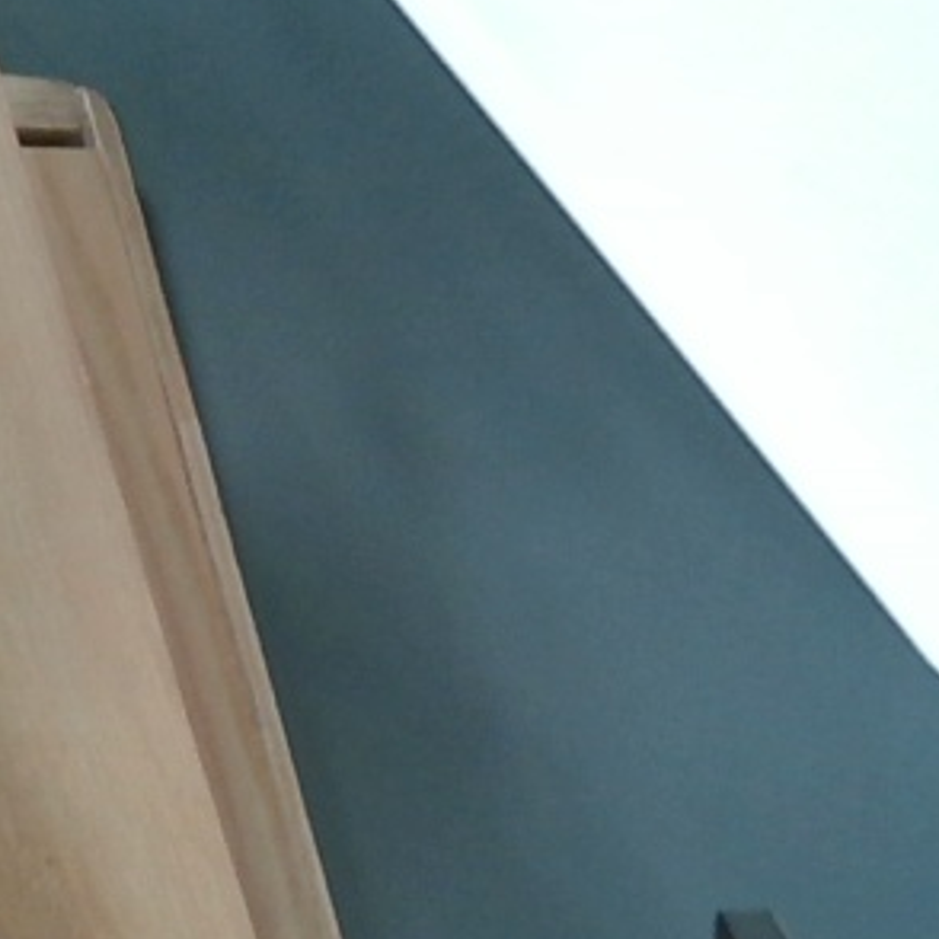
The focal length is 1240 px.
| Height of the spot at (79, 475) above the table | 15.7 centimeters |
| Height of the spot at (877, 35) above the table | 0.0 centimeters |
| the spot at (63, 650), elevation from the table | 17.8 centimeters |
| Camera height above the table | 34.2 centimeters |
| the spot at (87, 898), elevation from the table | 19.3 centimeters |
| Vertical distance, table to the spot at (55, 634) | 17.8 centimeters |
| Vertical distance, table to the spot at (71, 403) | 15.3 centimeters |
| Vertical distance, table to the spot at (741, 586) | 0.0 centimeters |
